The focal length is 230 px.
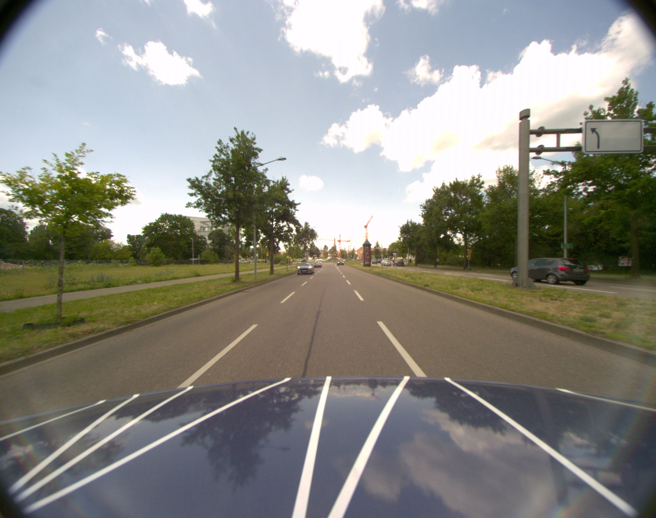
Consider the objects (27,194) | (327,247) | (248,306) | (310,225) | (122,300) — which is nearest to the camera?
(27,194)

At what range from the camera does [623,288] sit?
12.8 metres

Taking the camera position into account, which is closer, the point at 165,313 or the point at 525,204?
the point at 165,313

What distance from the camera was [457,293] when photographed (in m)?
9.00

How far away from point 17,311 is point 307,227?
47.6 metres

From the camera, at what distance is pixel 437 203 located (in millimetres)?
34292

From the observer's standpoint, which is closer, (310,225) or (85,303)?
(85,303)

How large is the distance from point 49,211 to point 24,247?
87389mm

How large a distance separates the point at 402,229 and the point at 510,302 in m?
48.7

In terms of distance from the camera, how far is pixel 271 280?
61.3ft

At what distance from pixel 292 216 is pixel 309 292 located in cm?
1402

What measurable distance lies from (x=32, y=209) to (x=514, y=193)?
32025 millimetres

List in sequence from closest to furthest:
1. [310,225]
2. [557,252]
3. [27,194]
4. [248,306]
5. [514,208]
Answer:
[27,194], [248,306], [514,208], [557,252], [310,225]

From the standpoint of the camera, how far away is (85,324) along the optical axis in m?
5.92

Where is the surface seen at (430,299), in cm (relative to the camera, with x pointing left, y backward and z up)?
(-398, -905, -150)

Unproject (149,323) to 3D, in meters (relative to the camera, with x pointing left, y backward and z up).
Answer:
(4.87, -6.22, -1.69)

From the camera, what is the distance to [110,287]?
1345cm

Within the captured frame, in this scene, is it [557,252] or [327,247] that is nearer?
[557,252]

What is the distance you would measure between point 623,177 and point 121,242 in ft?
332

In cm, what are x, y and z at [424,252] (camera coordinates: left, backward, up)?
(-2205, -5329, 211)

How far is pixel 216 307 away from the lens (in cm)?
887

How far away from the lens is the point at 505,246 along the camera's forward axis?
35552mm

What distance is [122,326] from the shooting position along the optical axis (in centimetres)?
570
